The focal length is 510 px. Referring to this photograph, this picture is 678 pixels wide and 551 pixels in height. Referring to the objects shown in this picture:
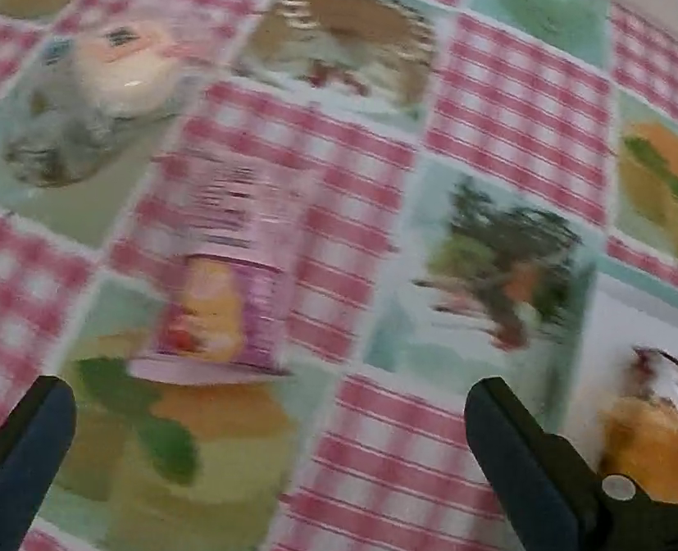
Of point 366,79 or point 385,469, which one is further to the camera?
point 366,79

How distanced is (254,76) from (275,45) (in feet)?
0.094

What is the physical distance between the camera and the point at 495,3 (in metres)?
0.307

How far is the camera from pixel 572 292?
0.821ft

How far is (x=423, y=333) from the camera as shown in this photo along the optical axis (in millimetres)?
230

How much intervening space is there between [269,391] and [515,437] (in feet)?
0.448

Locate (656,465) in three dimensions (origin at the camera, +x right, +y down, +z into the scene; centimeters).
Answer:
(12.5, 7.4, 15.8)

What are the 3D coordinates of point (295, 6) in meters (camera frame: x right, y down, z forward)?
(-0.024, -0.171, 0.288)

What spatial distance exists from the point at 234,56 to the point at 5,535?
269 millimetres

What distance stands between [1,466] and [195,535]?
0.140 metres

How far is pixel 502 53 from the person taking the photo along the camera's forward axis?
29.8 cm

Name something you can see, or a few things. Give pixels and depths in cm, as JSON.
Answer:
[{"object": "round cream-coloured packet", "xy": [130, 66], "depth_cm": 21.2}, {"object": "pink snack cup", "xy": [225, 287], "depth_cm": 18.7}, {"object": "checked tablecloth", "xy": [352, 139], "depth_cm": 26.0}, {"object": "orange packet", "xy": [655, 451], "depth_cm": 16.5}]

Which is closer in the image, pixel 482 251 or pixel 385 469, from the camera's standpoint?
pixel 385 469

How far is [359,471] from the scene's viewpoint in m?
0.205

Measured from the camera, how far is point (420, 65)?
285 mm

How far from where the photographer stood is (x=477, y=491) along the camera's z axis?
0.209 m

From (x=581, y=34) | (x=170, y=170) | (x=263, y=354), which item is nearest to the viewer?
(x=263, y=354)

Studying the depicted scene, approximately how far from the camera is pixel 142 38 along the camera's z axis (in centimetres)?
21.6
